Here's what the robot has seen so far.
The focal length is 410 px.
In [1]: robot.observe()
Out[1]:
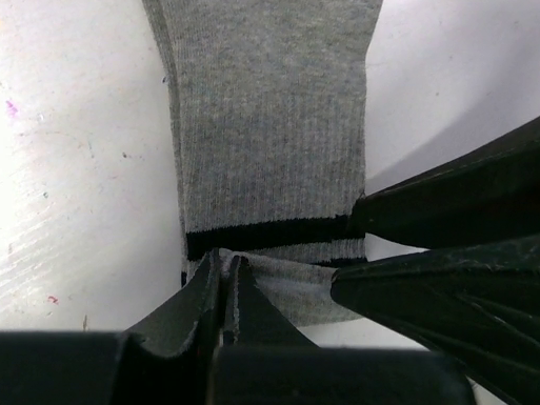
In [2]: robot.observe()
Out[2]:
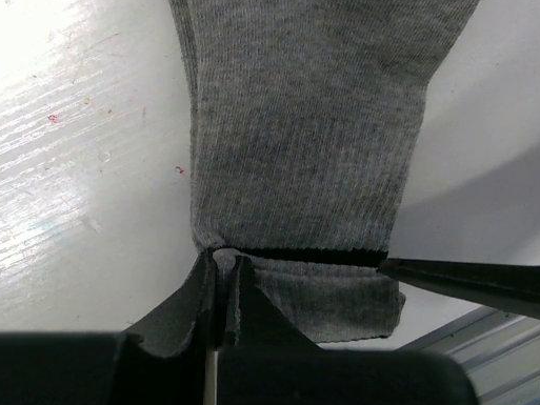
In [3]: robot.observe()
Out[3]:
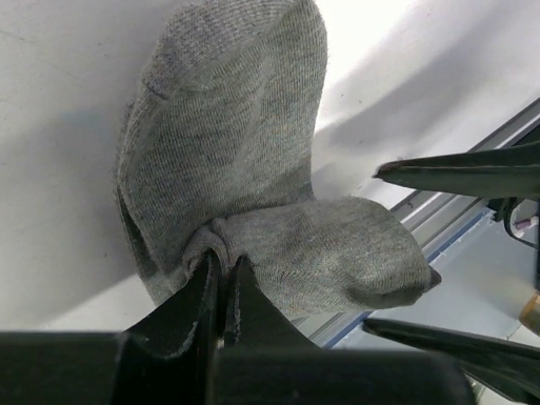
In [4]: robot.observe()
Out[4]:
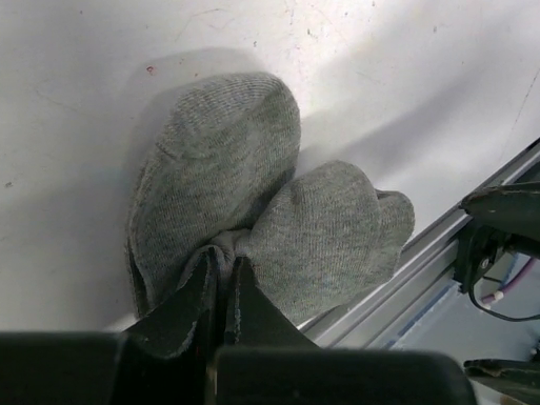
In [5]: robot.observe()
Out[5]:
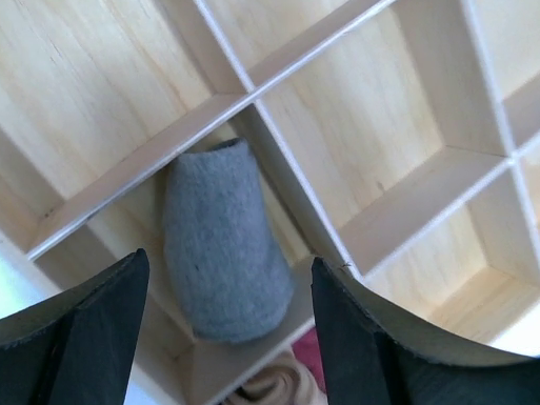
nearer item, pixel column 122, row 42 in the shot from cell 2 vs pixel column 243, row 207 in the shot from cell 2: Pixel column 122, row 42 in the shot from cell 2
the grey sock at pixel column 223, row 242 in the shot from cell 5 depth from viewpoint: 167 mm
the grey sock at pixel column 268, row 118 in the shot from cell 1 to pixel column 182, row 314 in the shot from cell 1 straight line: 96 mm
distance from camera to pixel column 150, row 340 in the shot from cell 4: 71 mm
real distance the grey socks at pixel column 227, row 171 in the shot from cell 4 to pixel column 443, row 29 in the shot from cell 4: 173 mm
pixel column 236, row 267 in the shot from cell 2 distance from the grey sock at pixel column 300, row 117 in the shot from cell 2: 55 mm
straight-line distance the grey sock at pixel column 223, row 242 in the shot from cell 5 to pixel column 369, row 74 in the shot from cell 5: 132 mm
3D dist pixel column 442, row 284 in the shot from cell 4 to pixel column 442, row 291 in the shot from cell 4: 6 mm
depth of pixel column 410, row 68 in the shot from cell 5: 242 mm
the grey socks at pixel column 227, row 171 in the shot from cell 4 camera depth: 146 mm
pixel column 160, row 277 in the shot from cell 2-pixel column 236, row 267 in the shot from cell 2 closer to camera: Pixel column 236, row 267 in the shot from cell 2
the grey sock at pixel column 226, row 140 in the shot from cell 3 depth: 135 mm
